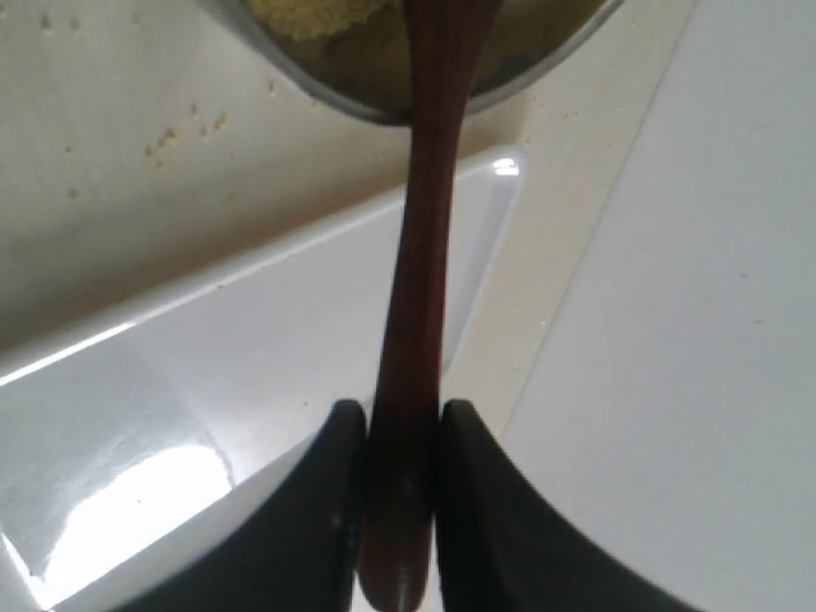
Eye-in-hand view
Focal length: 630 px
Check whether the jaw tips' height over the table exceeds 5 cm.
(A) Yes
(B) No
(A) Yes
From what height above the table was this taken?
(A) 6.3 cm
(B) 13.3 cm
(B) 13.3 cm
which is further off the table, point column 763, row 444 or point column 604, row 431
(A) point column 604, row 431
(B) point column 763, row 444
(B) point column 763, row 444
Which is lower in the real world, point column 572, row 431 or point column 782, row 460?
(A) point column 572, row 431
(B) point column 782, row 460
(A) point column 572, row 431
